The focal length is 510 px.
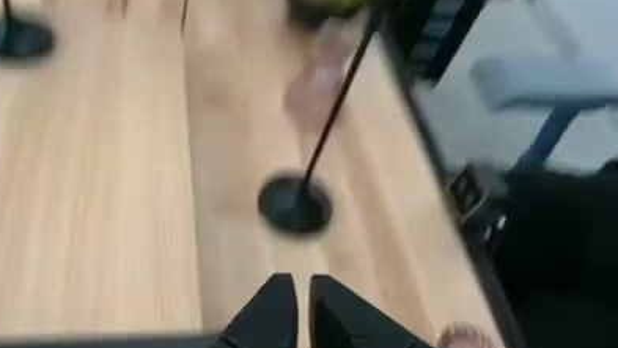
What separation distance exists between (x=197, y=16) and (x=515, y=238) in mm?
389

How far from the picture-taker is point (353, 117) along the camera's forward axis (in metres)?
0.498

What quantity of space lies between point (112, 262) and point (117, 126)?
114 mm

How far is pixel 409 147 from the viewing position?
49.3 centimetres

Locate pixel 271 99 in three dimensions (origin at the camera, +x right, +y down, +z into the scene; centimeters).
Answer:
(-3.7, -6.9, 48.6)

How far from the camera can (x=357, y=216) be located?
0.433 metres

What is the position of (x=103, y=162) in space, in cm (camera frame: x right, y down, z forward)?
(-15.8, -0.9, 37.7)

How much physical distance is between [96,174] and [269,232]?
0.141 m

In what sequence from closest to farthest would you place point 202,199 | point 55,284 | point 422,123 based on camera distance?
point 55,284
point 202,199
point 422,123

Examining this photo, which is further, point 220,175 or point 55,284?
point 220,175

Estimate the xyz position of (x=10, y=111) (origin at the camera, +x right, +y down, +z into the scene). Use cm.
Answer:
(-23.0, -4.9, 37.1)

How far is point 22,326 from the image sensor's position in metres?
0.294

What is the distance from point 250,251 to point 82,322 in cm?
13.3

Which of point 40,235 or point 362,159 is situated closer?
point 40,235

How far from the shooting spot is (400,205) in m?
0.451

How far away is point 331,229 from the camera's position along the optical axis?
418 mm

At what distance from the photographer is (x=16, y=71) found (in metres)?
0.392

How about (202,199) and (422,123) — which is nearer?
(202,199)

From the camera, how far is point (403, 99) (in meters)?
0.529

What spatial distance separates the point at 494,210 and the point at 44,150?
14.98 inches

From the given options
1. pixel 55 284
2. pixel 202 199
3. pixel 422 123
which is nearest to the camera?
pixel 55 284

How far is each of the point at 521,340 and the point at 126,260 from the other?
0.306 meters

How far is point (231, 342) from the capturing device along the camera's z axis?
0.234 feet
